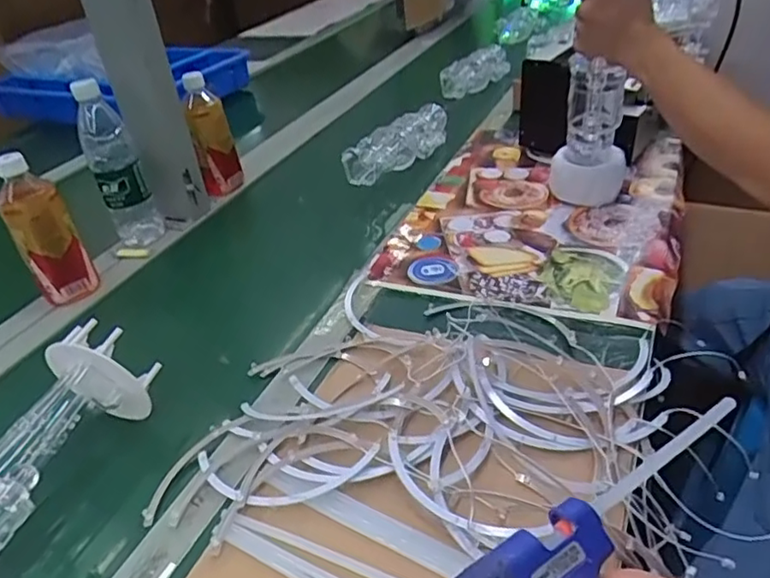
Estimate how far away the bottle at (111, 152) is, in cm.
83.2
